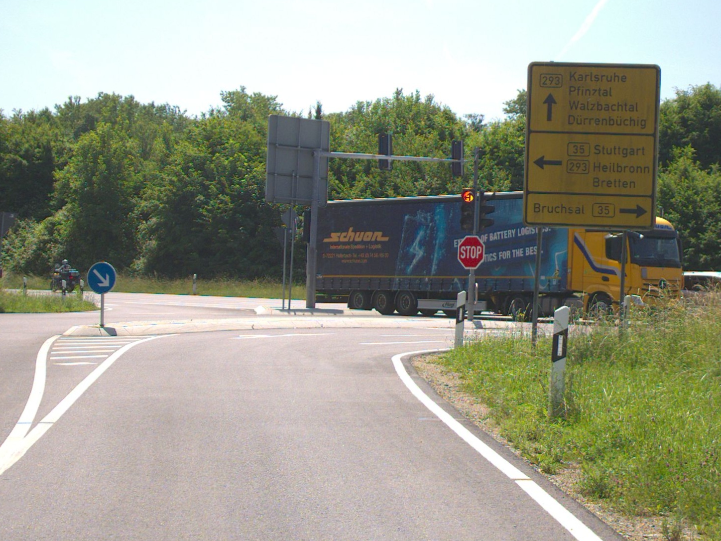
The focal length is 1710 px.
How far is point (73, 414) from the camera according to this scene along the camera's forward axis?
1490 cm

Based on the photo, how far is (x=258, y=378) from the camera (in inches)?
764

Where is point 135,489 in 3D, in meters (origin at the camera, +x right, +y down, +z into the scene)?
(-1.38, 1.33, 10.50)

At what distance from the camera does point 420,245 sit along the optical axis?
58.6m

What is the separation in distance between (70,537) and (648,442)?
16.6 ft

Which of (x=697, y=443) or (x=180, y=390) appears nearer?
(x=697, y=443)

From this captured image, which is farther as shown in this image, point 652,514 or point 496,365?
point 496,365

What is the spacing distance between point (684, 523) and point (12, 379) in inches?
435

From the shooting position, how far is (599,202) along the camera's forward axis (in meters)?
25.8

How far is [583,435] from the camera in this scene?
1350 centimetres

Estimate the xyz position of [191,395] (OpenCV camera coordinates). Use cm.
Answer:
(-168, 123, 1696)

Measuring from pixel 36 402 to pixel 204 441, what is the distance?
11.7 feet

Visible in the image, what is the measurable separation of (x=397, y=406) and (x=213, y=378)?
3404 millimetres

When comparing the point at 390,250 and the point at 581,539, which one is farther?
the point at 390,250

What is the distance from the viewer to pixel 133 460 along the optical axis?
11783 millimetres

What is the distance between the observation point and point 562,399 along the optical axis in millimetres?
14795

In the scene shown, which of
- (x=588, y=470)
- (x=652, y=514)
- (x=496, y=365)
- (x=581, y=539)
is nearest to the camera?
(x=581, y=539)

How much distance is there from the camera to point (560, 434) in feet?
45.6

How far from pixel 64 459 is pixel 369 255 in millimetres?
49196

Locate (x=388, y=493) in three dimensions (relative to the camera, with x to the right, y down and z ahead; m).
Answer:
(0.17, 1.34, 10.36)

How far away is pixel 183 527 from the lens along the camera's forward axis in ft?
29.6

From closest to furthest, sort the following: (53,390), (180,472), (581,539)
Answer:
(581,539) < (180,472) < (53,390)

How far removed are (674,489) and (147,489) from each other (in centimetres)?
325
